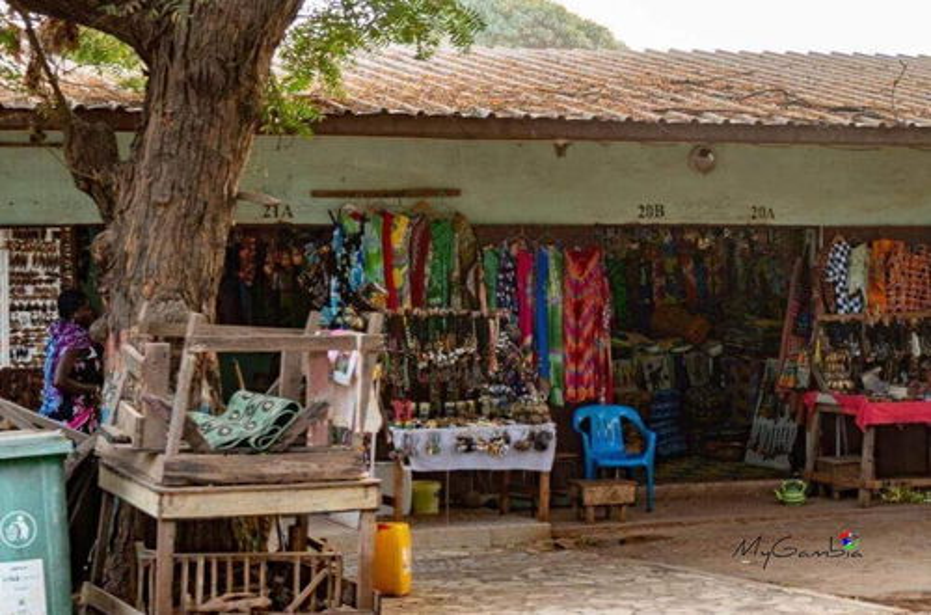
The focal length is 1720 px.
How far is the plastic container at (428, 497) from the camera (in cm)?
1282.0
